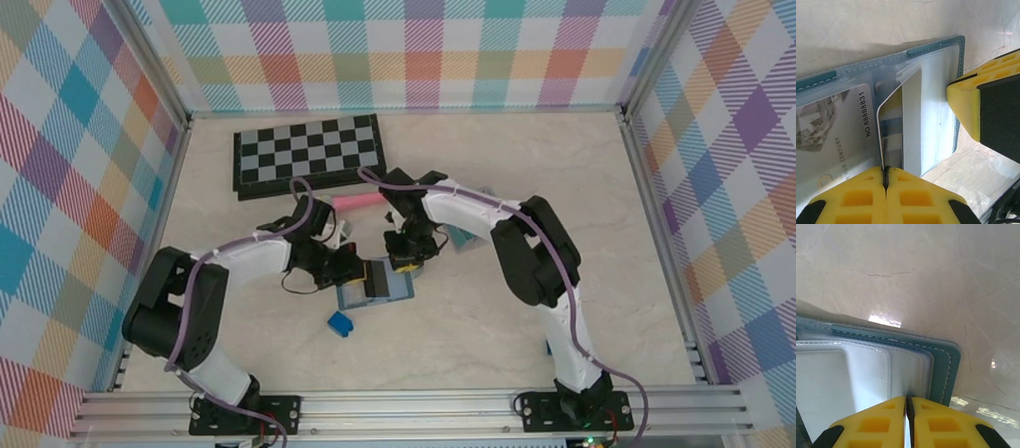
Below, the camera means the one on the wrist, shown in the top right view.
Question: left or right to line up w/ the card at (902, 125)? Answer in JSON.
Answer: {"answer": "right"}

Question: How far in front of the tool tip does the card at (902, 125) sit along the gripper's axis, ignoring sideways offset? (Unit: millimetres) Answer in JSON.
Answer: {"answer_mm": 35}

